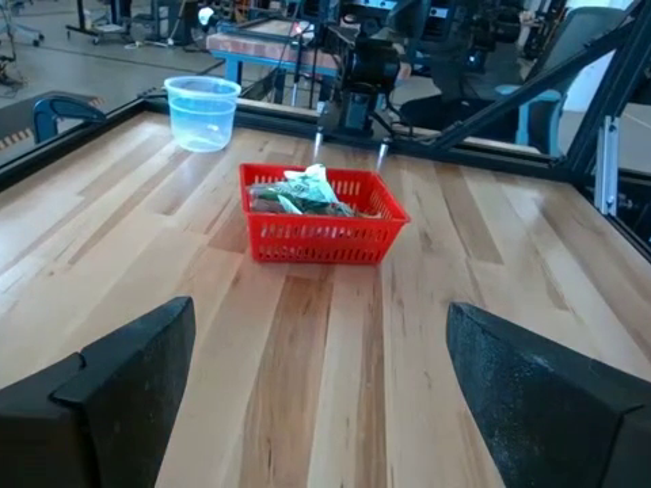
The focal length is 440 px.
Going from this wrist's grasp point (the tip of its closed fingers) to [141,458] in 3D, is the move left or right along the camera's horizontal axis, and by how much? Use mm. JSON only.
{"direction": "left", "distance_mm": 33}

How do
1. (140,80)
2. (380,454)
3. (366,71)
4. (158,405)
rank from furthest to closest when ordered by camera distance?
(140,80) > (366,71) > (380,454) > (158,405)

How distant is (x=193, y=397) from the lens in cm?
27.4

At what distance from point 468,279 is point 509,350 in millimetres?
375

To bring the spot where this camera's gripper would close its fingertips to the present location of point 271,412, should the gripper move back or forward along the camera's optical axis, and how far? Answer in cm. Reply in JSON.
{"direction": "forward", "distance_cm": 16.6}

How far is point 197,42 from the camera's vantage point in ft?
17.128

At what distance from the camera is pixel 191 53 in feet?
16.082

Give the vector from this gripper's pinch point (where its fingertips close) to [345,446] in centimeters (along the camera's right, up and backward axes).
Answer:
(1.1, -10.2, -15.5)

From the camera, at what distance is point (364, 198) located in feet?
1.648

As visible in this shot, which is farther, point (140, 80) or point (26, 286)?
point (140, 80)

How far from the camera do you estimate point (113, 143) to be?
1.987 ft

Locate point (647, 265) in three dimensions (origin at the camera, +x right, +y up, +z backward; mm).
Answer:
(371, -24, -536)

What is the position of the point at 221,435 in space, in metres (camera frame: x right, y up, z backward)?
(-0.062, -0.115, -0.256)

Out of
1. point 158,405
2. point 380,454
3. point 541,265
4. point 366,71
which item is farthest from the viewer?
point 366,71

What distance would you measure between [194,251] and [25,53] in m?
4.760

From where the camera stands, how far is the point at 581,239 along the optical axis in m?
0.567

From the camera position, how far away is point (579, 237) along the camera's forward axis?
0.570 m

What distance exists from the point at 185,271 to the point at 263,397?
0.151 metres

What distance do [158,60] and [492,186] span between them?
4.523 meters

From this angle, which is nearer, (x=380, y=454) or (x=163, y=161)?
(x=380, y=454)

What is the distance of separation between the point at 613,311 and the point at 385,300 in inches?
8.82

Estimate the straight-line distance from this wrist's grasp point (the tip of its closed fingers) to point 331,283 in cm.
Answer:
29.4

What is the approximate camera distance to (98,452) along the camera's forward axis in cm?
5.9

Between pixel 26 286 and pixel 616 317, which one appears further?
pixel 616 317

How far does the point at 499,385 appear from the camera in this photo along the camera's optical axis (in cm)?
8.8

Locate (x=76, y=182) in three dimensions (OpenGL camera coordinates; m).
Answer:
(-0.291, 0.072, -0.490)

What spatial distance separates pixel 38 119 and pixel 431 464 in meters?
0.653
